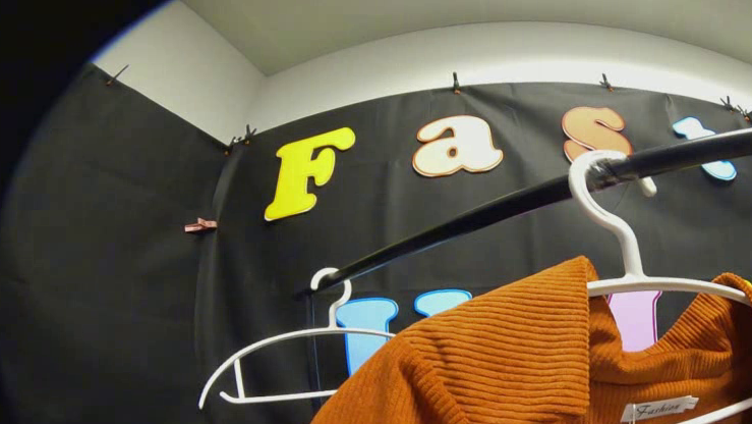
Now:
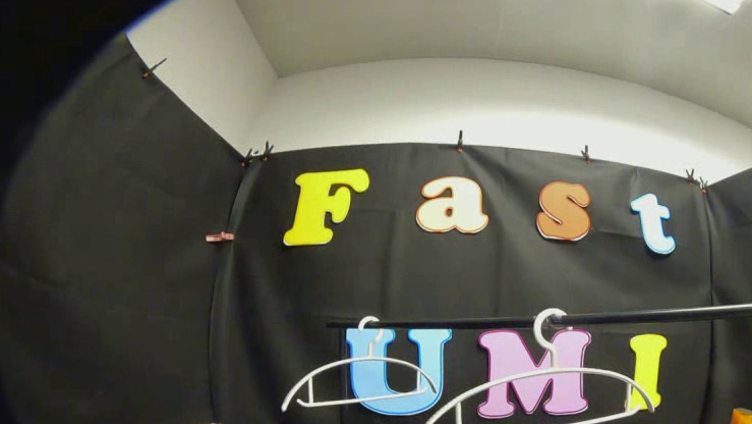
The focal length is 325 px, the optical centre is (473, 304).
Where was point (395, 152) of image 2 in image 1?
[383, 105]
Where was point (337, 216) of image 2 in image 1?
[321, 179]
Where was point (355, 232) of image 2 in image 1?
[342, 192]
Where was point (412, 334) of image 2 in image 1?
[419, 304]
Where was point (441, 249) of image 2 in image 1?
[447, 194]
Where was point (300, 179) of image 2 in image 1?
[281, 151]
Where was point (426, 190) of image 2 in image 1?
[422, 134]
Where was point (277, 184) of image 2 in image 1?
[259, 163]
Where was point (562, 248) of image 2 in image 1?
hidden
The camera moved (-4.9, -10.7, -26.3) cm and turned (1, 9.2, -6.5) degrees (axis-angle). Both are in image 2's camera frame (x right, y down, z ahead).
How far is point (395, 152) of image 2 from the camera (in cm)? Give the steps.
Same point in image 1: (383, 105)
Lens distortion: too large to triangulate
Depth by eye ≈ 105.9 cm
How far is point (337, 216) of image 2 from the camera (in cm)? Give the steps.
Same point in image 1: (321, 179)
Lens distortion: too large to triangulate
Depth by eye ≈ 98.6 cm
